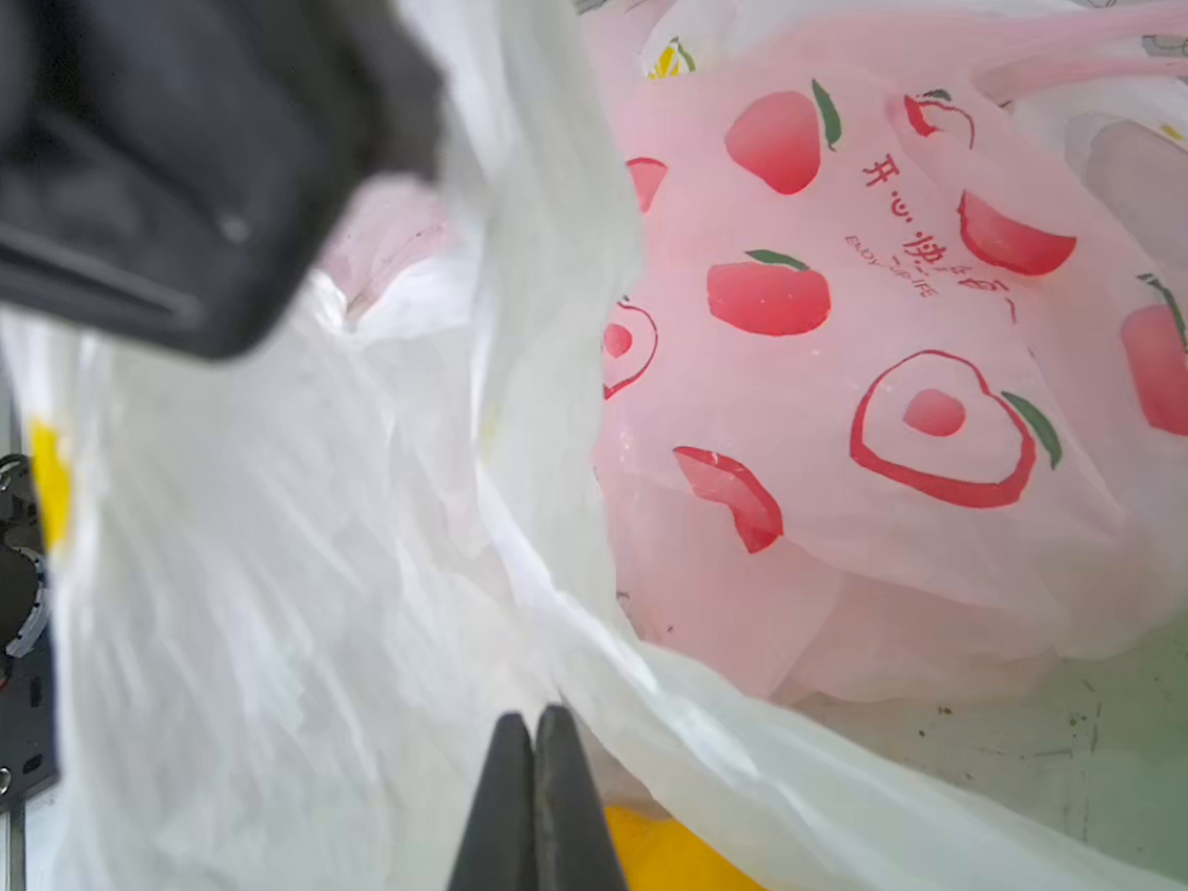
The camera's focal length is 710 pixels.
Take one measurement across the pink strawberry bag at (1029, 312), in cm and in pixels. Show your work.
True span ≈ 30.9 cm
Edges: (1020, 20), (1042, 668)
Span in pixels = √((1042 − 1020)² + (668 − 20)²) = 648 px
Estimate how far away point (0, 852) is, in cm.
34.8
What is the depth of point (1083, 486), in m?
0.257
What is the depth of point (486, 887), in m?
0.066
